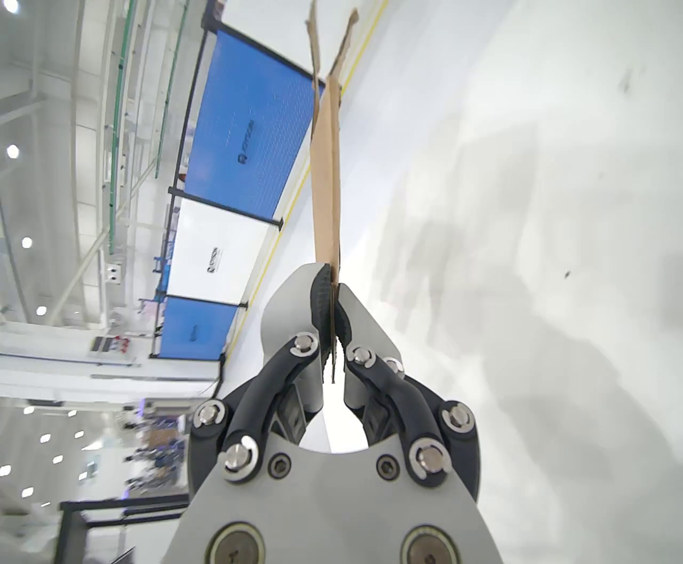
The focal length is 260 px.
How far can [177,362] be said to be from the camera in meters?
3.715

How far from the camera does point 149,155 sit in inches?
147.31

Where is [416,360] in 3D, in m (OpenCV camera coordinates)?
(0.072, 0.061, 0.219)

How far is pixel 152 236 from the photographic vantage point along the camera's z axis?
3.940 m

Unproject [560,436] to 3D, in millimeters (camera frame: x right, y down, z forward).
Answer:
(122, 79, 127)

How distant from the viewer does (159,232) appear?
3.841 metres

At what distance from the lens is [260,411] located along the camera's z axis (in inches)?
2.73

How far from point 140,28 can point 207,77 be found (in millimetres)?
2790

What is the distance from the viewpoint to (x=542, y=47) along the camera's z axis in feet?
0.543

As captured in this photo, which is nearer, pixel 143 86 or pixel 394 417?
pixel 394 417

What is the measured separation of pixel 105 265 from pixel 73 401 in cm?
214.6

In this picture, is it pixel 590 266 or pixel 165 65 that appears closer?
pixel 590 266

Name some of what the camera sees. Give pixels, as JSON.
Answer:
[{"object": "carton", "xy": [326, 175]}]

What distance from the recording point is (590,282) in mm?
128

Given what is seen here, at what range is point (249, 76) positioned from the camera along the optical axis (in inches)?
76.70

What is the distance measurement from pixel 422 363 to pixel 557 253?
0.400ft

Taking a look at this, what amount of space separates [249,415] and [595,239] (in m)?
0.187

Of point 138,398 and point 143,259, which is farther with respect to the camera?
point 143,259
